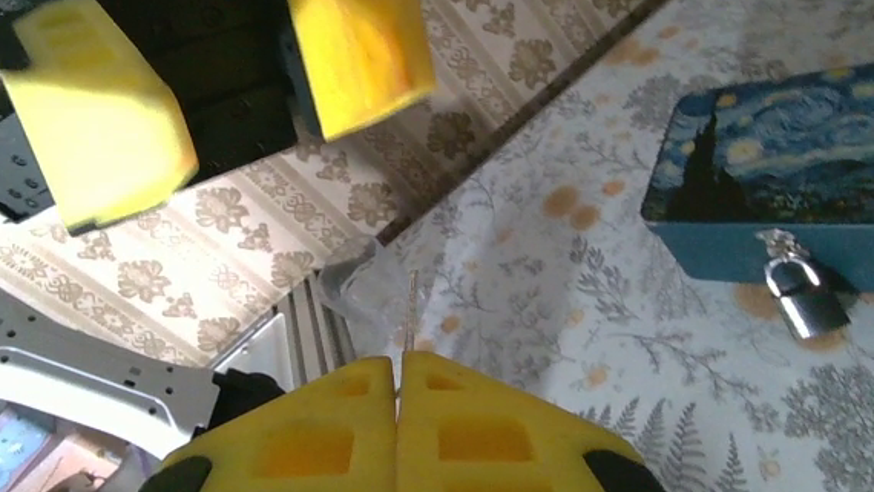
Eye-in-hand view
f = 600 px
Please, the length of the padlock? 5.0 centimeters
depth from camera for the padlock 35.9 centimeters
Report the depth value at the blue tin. 39.0 centimeters
